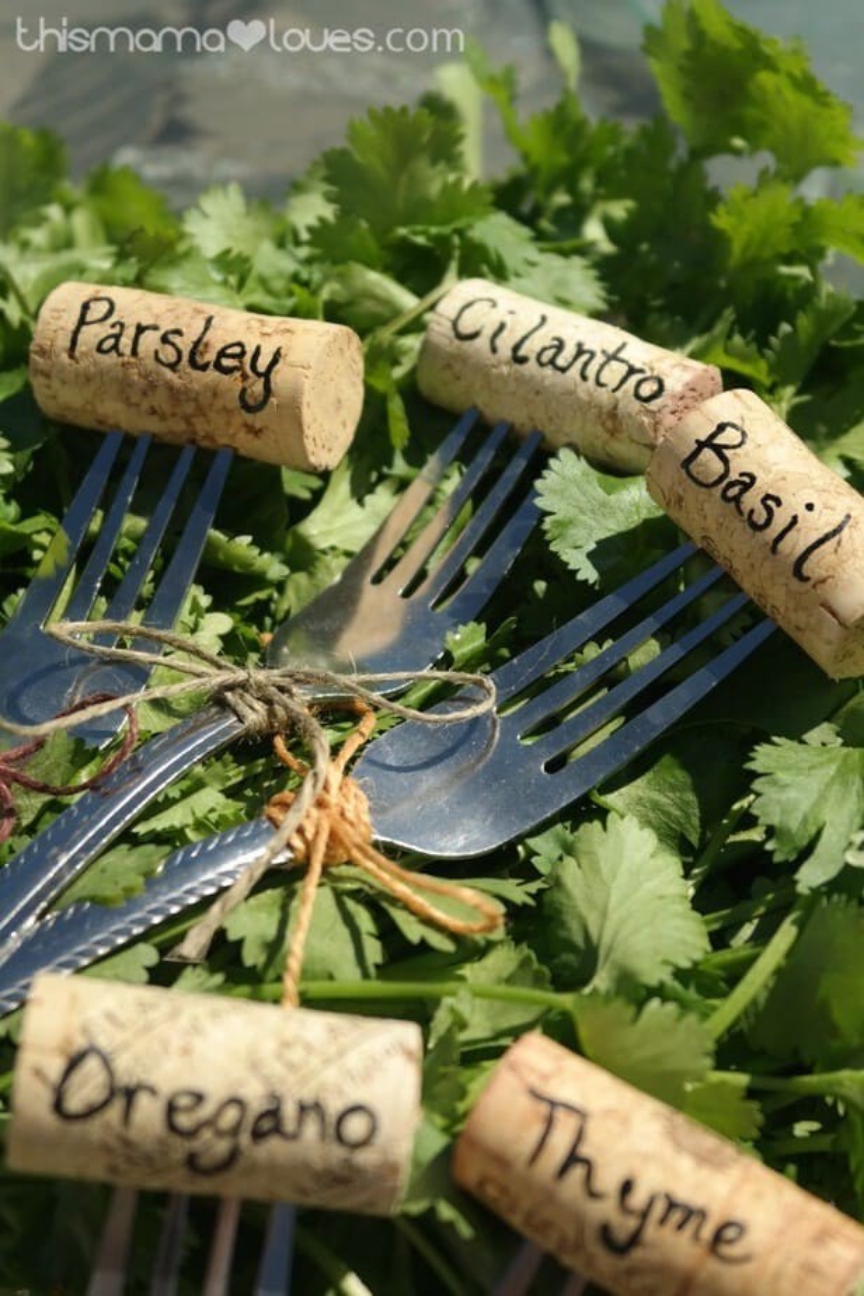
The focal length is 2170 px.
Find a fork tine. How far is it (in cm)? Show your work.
Position in the image: (641, 727)
Endpoints: (537, 811), (773, 623)
Span in pixels = √((773 − 537)² + (811 − 623)²) = 302 px
True span ≈ 3.8 cm
Distance from the camera = focal length × true span / span in pixels = 2170 × 3.8 / 302 = 27.3 cm
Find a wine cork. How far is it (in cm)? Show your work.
Position in the image: (213, 1094)
Endpoints: (17, 1072), (418, 1119)
Span in pixels = √((418 − 17)² + (1119 − 1072)²) = 404 px
True span ≈ 4.2 cm
Distance from the camera = focal length × true span / span in pixels = 2170 × 4.2 / 404 = 22.6 cm
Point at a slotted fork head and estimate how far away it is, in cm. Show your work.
Position in the image: (547, 725)
Endpoints: (379, 835), (741, 595)
Span in pixels = √((741 − 379)² + (835 − 595)²) = 434 px
True span ≈ 5.4 cm
Distance from the camera = focal length × true span / span in pixels = 2170 × 5.4 / 434 = 27.0 cm
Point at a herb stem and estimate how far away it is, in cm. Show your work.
Position in the image: (410, 992)
Endpoints: (230, 989), (572, 997)
Span in pixels = √((572 − 230)² + (997 − 989)²) = 342 px
True span ≈ 3.9 cm
Distance from the camera = focal length × true span / span in pixels = 2170 × 3.9 / 342 = 24.7 cm
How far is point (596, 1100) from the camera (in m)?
0.231
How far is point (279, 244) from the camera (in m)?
0.356
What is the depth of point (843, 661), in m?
0.272
